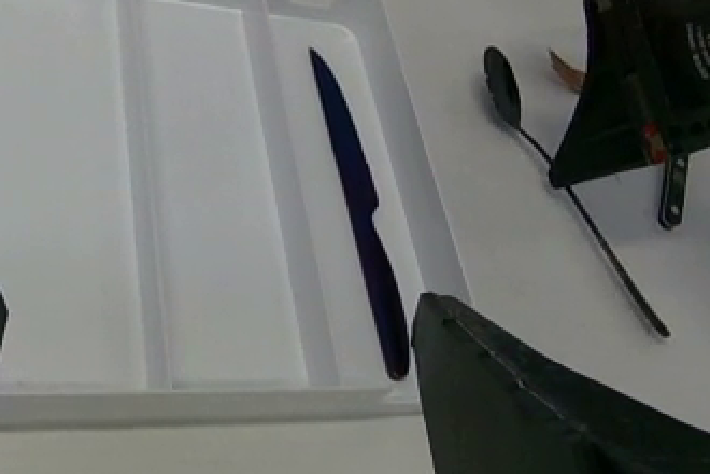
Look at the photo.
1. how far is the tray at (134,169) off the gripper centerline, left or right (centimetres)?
Left by 4.9 centimetres.
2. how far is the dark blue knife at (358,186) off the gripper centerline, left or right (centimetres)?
Right by 7.3 centimetres.
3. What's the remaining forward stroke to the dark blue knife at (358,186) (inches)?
9.3 inches.
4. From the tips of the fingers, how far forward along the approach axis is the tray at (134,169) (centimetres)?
21.3 centimetres.
